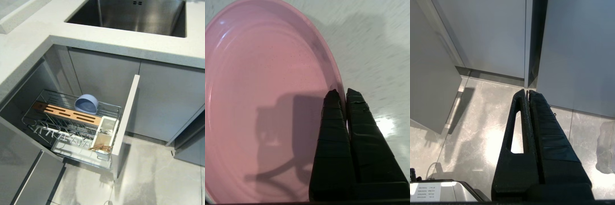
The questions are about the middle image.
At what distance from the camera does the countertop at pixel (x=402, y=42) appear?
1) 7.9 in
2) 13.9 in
1)
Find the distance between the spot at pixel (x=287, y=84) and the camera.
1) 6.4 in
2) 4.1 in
1)
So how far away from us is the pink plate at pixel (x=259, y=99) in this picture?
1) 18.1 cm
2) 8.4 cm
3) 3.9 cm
1)
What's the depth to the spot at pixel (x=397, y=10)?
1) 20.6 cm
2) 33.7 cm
1)
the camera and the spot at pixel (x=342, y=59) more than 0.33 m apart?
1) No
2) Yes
1)
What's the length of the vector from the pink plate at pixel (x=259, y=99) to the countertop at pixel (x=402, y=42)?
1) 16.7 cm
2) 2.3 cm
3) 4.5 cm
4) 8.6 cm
1)
